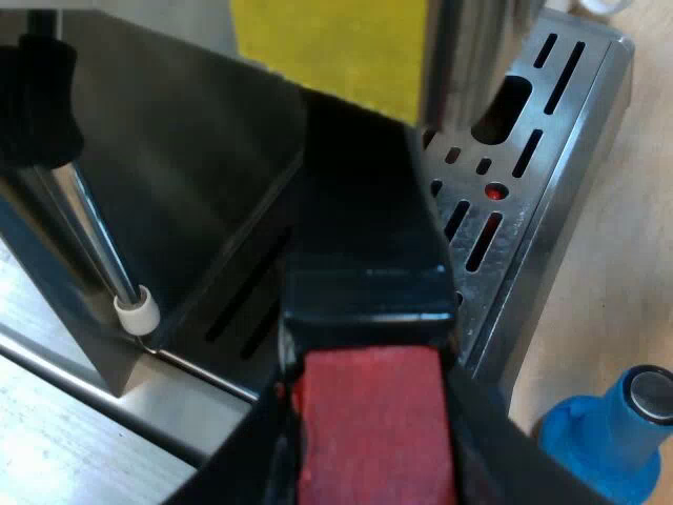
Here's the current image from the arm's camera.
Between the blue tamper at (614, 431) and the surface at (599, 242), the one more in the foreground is the blue tamper at (614, 431).
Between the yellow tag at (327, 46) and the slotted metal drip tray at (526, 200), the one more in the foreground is the yellow tag.
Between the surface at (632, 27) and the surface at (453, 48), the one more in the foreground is the surface at (453, 48).
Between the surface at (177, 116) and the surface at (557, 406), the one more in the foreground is the surface at (177, 116).
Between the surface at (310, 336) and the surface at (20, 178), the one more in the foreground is the surface at (310, 336).
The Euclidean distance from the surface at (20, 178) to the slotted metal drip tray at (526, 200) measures 21.3 cm.
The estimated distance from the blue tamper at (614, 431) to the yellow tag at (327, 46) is 20.8 cm.
